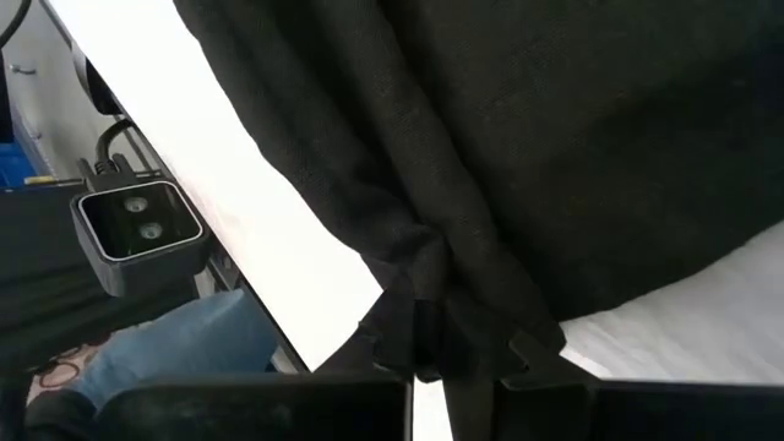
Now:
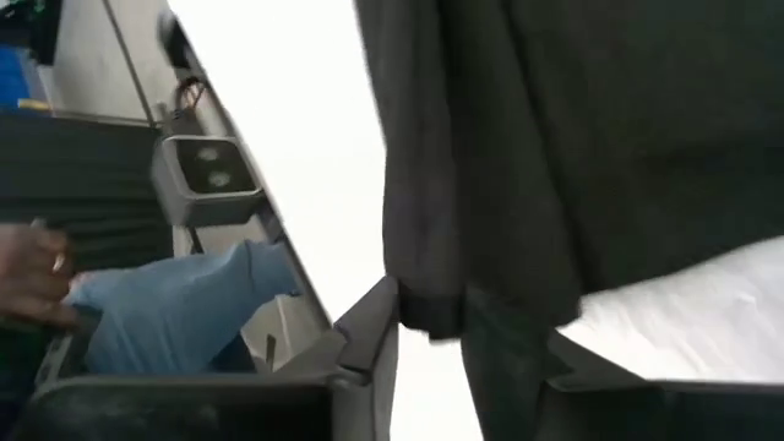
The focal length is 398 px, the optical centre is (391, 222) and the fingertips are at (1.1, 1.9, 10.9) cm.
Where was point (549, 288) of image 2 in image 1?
[514, 296]
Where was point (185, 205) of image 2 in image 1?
[113, 270]
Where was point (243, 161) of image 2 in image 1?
[182, 202]
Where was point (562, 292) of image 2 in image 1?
[529, 304]
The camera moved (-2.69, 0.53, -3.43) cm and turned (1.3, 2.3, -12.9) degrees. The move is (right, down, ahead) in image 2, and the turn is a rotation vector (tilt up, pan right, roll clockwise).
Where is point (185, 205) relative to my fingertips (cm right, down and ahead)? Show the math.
In image 1: (113, 270)
Lens distortion: small
Corrected for the turn = (113, 270) rotated by (-1.3, -2.3, 12.9) degrees = (83, 214)
Shift in x = 83 - 185 = -102 px
Pixels from centre = 83 - 391 = -308 px
Depth = (focal length · move right - pixels from centre · move ahead) / shift = (398 · (-2.69) - (-308) · (-3.43)) / (-102) = (-1070.62 - 1056.44) / (-102) = -2127.06 / (-102) = 20.9 cm
Right of the camera = (x - centre x) · depth / focal length = (185 - 391) · 20.9 / 398 = -10.8 cm
Down from the camera = (y - centre y) · depth / focal length = (205 - 222) · 20.9 / 398 = -0.9 cm
Offset = (right, down, depth) - fingertips = (-10.8, -0.9, 20.9) - (1.1, 1.9, 10.9) = (-11.9, -2.8, 10.0) cm
If I closed now, would that point be between the fingertips? no
